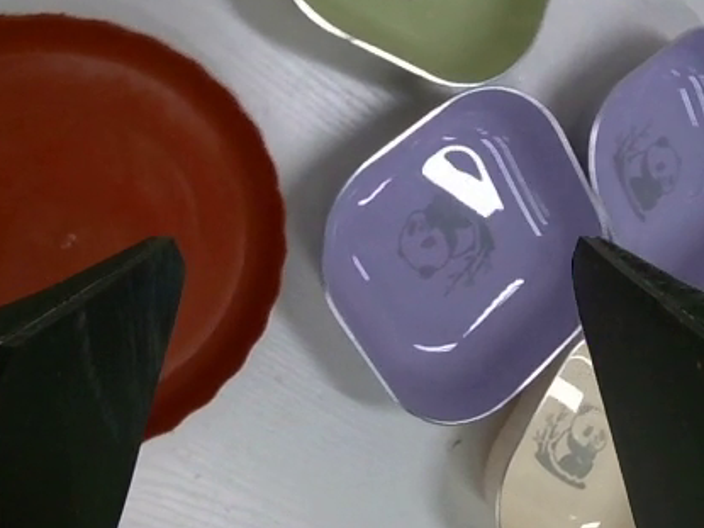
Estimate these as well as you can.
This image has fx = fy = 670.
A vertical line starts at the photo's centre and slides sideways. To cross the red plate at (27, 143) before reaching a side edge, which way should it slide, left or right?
left
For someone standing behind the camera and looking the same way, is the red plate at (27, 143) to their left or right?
left
